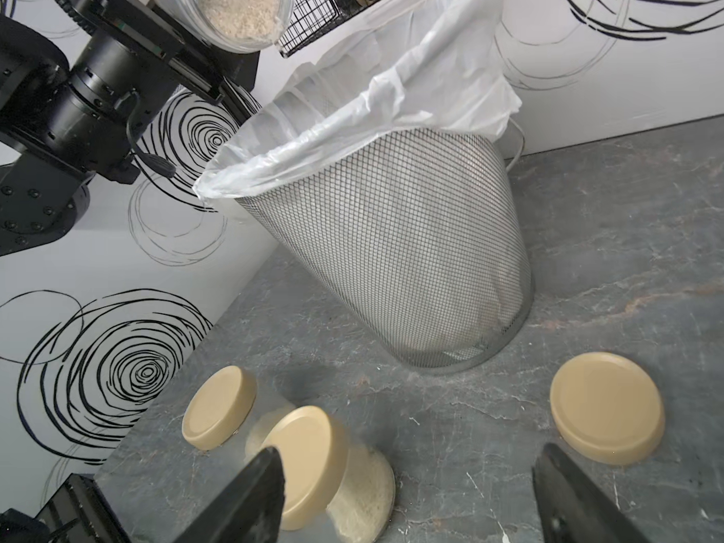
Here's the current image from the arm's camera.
The moldy rice located at <247, 7> is the target. How far do I shift sideways and vertically to align? Use centimetres.
Answer: Correction is 12.3 cm to the left and 13.4 cm up.
What's the remaining forward stroke to the moldy rice located at <247, 7>? Use centimetres.
Answer: 24.4 cm more.
